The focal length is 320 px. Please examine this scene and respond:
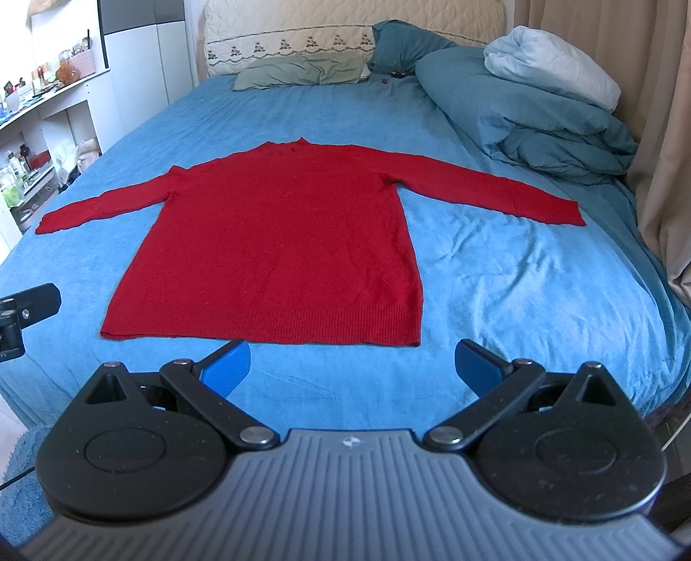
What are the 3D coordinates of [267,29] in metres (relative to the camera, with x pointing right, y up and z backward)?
(-0.486, 1.407, -1.398)

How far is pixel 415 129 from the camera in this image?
2.974 ft

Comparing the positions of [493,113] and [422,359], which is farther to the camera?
[493,113]

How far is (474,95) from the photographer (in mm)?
735

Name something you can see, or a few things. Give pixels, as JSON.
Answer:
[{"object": "curtain", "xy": [661, 130]}]

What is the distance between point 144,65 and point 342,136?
4.306 ft

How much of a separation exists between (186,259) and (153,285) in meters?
0.068

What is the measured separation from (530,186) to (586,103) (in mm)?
327

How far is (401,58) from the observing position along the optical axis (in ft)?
4.517

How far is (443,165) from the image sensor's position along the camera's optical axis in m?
0.666

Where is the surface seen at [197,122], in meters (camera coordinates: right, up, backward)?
(-0.580, 0.576, -1.011)

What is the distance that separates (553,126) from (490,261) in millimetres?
446

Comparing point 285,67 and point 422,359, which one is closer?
point 422,359

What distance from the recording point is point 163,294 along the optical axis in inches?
15.80

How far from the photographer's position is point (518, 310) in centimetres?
39.7

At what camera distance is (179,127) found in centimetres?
97.9

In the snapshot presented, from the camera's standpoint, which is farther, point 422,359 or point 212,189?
point 212,189

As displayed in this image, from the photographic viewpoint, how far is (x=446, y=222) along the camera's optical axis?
545 mm
